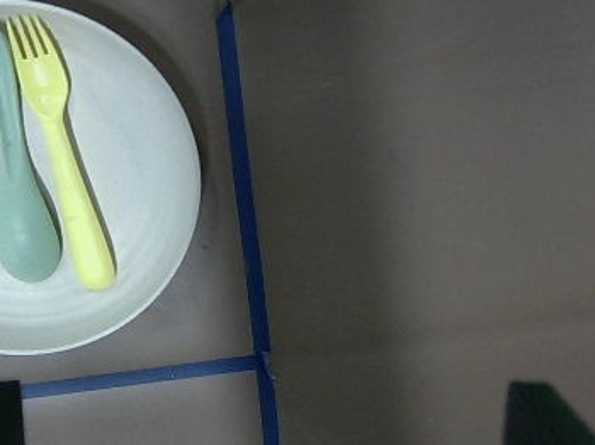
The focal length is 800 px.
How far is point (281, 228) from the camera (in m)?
0.475
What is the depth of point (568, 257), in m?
0.483
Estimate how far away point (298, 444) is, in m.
0.513
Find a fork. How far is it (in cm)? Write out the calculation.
Location: (43, 77)
Edge pixels: (25, 15), (104, 287)
Size in pixels = √((104 - 25)² + (287 - 15)²) = 283 px
Real size ≈ 16.3 cm
Depth = focal length · real size / size in pixels = 800 · 16.3 / 283 = 46.1 cm
